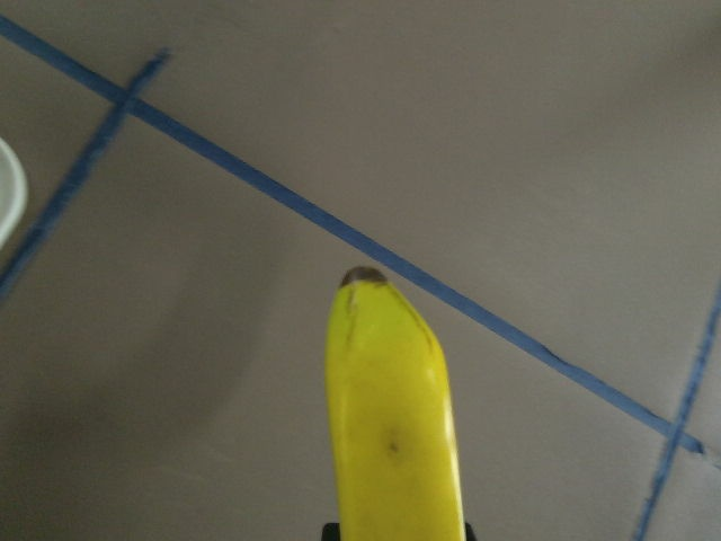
Camera-to-surface at x=288, y=442 range in centimetres? Just the number. 29.6
Which is closer to where the photo was taken from, the surface at x=181, y=152 or the surface at x=666, y=455? surface at x=181, y=152
Estimate how far from the lens the surface at x=248, y=87 is. [centimetres] Just the number. 31.0
How far into the scene is the surface at x=266, y=329, counting from the camera in centimetres? Just the number. 29.9
What's the depth of the surface at x=317, y=122 in this frame in centimetres? Just the number. 31.8
